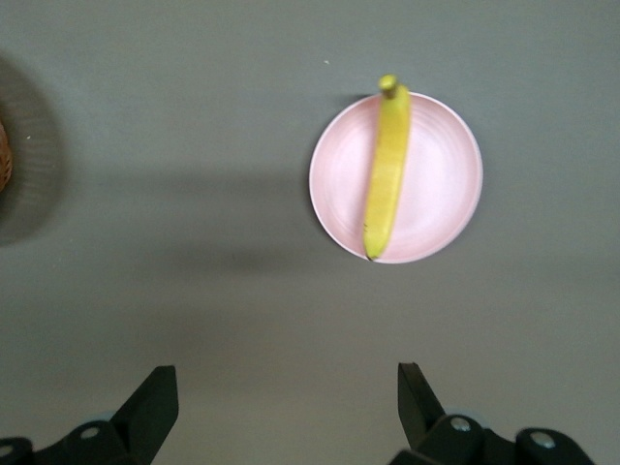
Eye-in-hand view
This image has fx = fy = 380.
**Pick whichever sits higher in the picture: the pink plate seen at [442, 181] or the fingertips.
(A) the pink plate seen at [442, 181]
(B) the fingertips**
(A)

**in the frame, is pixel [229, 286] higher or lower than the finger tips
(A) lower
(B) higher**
(B)

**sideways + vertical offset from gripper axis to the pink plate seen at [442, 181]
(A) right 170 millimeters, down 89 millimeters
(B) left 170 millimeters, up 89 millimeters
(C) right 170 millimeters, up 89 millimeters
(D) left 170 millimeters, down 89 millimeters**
(C)

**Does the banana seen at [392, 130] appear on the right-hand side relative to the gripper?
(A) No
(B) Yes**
(B)

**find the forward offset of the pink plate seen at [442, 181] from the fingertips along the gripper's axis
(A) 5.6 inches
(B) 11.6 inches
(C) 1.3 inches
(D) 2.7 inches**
(B)

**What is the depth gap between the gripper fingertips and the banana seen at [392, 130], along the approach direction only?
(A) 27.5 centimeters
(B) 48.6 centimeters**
(A)

